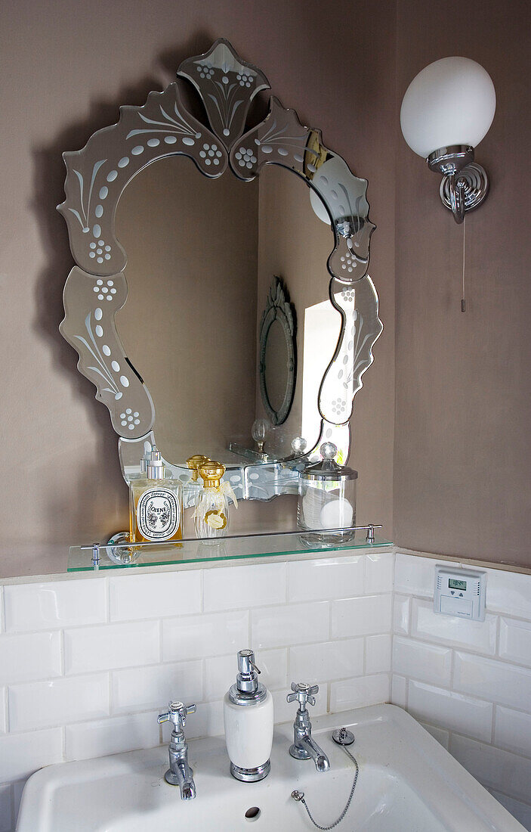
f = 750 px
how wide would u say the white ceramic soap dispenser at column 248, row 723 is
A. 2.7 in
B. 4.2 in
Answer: A
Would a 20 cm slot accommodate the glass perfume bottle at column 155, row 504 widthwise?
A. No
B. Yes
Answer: B
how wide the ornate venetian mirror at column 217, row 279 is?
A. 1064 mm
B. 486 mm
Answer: B
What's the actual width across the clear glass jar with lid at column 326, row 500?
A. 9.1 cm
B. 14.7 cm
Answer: A
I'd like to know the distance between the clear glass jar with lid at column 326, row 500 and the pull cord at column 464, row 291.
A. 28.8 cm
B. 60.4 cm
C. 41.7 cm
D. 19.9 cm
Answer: C
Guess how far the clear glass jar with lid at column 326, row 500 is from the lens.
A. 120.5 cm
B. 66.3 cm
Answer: A
